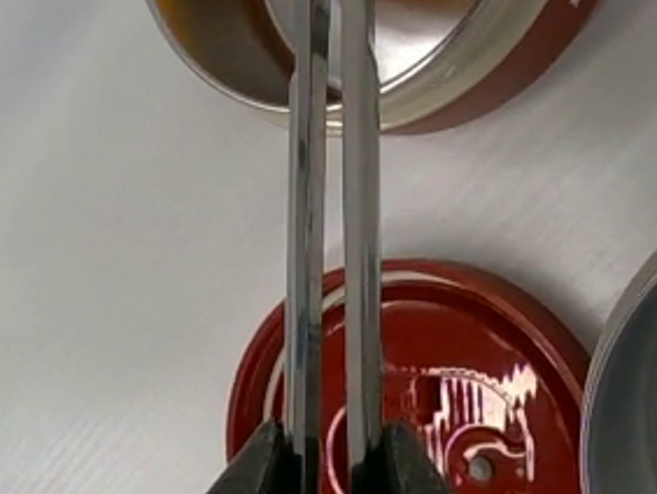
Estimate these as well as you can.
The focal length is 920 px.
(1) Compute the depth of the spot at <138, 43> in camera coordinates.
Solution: Along the camera's viewing axis, the spot at <138, 43> is 30.6 centimeters out.
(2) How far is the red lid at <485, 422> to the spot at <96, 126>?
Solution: The vector from the red lid at <485, 422> to the spot at <96, 126> has a length of 16.9 centimeters.
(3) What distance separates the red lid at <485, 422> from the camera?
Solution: The estimated depth of the red lid at <485, 422> from the camera is 23.9 centimeters.
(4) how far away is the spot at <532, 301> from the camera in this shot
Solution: Relative to the camera, the spot at <532, 301> sits at a depth of 23.4 centimeters.
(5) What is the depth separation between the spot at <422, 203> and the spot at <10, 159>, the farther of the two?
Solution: Compared with the spot at <422, 203>, the spot at <10, 159> is farther from the lens by 9.2 centimeters.
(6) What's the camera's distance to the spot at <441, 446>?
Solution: The camera is separated from the spot at <441, 446> by 24.7 centimeters.
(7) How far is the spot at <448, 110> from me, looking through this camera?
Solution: From where the picture was taken, the spot at <448, 110> is about 21.3 centimeters away.
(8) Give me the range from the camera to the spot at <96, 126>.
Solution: The camera sees the spot at <96, 126> at a depth of 31.9 centimeters.
